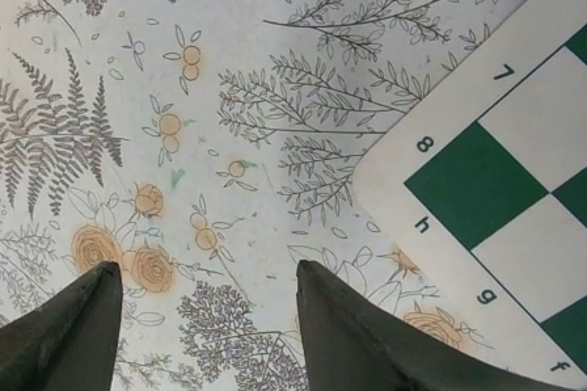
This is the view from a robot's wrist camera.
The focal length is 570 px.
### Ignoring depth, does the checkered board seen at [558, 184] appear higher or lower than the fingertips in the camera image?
higher

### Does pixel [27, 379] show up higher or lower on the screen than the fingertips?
lower

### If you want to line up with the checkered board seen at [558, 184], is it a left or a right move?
right

